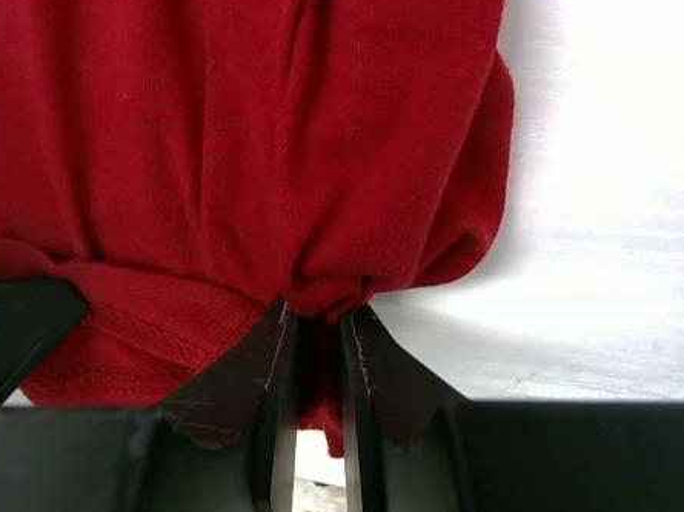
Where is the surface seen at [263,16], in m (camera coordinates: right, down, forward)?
(-0.015, -0.047, 0.116)

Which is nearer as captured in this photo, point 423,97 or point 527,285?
point 423,97

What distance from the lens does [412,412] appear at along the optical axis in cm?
7.7

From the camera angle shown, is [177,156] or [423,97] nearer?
[423,97]

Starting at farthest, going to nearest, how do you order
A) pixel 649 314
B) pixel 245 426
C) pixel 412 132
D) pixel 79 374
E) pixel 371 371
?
pixel 79 374, pixel 649 314, pixel 412 132, pixel 371 371, pixel 245 426

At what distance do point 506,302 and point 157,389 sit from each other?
0.091 m

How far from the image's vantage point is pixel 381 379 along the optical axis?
0.299 ft

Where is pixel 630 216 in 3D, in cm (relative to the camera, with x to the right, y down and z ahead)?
(6.2, -0.9, 13.2)

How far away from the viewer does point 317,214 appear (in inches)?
4.83

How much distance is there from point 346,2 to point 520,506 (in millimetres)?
101

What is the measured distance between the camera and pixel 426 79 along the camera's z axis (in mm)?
112

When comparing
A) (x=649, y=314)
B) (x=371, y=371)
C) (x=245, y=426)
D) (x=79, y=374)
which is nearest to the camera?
(x=245, y=426)

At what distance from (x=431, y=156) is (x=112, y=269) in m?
0.082

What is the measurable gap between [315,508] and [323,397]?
0.222 ft

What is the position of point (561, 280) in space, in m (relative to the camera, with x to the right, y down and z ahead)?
(0.050, 0.006, 0.141)

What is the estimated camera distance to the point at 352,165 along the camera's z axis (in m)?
0.119

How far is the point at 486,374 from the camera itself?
15.4 centimetres

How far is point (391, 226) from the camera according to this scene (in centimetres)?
12.1

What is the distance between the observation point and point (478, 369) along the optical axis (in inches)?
6.07

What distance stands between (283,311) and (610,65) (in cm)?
8.4

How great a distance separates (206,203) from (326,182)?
1.14 inches

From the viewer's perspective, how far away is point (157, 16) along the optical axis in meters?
0.124

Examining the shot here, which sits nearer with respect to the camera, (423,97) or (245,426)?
(245,426)
